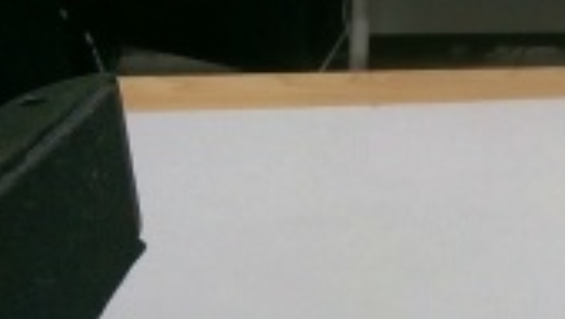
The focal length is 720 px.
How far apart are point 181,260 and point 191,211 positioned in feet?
0.120

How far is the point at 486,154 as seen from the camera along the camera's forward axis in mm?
386

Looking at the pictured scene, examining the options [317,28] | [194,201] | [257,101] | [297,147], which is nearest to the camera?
[194,201]

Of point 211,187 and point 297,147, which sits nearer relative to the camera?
point 211,187

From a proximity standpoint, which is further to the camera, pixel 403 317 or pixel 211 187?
pixel 211 187

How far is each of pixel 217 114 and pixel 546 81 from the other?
233mm

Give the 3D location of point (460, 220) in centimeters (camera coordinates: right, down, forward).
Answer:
(8.3, 2.9, 32.7)

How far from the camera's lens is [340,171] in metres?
0.370

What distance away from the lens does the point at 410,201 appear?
0.343m

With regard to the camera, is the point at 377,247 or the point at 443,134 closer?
the point at 377,247

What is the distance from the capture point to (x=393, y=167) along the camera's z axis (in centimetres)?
37.2

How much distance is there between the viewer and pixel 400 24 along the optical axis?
183.5 centimetres

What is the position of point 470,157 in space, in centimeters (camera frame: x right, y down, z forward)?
(10.2, -0.1, 38.1)

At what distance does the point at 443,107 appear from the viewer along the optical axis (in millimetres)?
441

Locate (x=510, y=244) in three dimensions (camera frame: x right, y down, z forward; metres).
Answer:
(0.101, 0.038, 0.310)

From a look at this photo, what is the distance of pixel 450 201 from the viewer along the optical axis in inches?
13.49

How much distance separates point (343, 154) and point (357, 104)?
0.071 m

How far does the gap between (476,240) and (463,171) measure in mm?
63

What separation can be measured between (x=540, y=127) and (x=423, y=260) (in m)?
0.159

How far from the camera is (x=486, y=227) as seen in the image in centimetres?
32.3

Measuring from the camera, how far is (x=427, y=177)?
362 mm

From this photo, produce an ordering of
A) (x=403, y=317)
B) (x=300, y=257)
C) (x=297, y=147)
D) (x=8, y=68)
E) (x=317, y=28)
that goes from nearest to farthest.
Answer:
(x=403, y=317)
(x=300, y=257)
(x=297, y=147)
(x=8, y=68)
(x=317, y=28)

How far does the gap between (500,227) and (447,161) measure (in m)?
0.065
